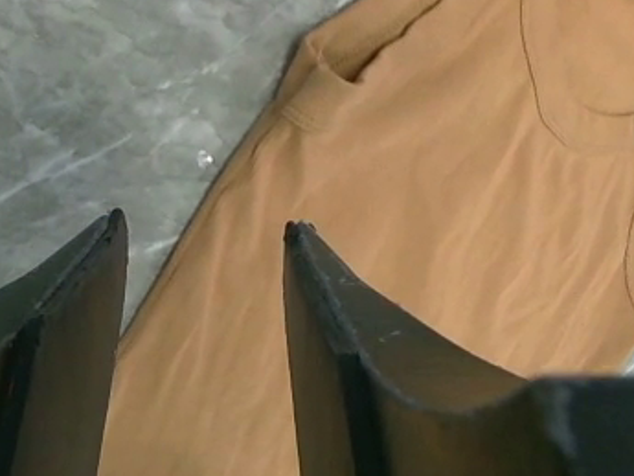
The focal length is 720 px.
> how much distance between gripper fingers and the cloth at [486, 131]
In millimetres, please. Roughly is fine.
255 millimetres
